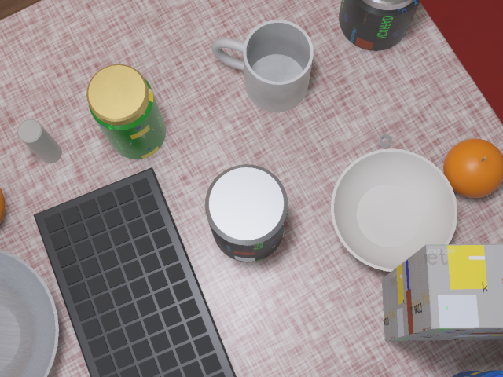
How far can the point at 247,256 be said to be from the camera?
702mm

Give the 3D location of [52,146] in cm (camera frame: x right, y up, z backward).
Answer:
(-20.1, 4.2, -74.0)

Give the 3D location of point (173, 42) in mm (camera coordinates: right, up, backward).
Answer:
(-86, 161, -805)

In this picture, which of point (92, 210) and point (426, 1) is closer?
point (92, 210)

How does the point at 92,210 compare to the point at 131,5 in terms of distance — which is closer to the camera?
the point at 92,210

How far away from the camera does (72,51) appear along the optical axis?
0.804 m

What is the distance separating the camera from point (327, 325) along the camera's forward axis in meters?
0.728

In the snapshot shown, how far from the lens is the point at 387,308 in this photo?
704mm

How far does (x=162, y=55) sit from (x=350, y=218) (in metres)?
0.271

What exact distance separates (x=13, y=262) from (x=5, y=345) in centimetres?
8.5

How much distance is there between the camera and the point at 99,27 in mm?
811

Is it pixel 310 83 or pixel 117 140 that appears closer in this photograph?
pixel 117 140

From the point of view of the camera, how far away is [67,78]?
0.796 m

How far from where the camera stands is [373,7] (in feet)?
2.343

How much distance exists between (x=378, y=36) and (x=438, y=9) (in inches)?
44.82

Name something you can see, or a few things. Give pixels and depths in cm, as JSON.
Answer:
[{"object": "jar", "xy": [126, 111], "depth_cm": 65.9}, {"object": "bowl", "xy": [392, 207], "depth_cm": 75.3}]

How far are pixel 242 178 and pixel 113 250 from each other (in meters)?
0.168

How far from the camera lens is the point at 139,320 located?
28.16 inches
